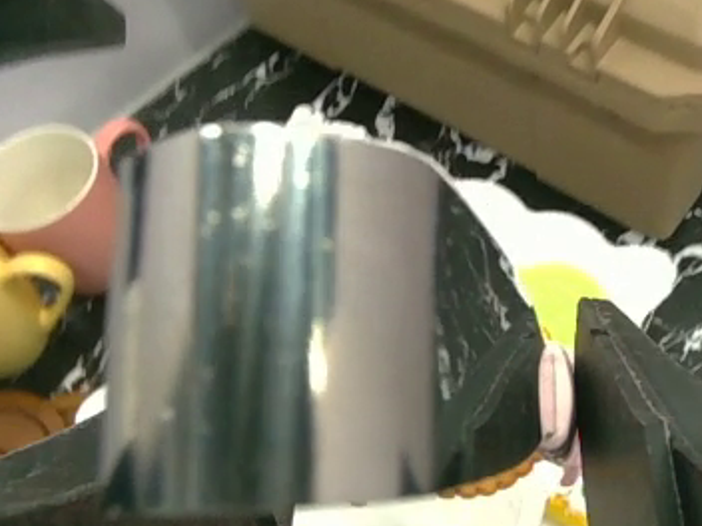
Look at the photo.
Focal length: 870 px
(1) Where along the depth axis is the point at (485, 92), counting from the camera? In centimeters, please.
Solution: 57.4 centimeters.
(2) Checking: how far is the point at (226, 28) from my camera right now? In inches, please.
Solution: 32.5 inches.
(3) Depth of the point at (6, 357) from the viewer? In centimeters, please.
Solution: 60.5 centimeters.
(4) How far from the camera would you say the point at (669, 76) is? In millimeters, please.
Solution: 420 millimeters.
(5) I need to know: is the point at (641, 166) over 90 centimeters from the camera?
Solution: No.
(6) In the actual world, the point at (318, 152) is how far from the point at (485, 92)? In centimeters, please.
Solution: 51.1 centimeters.
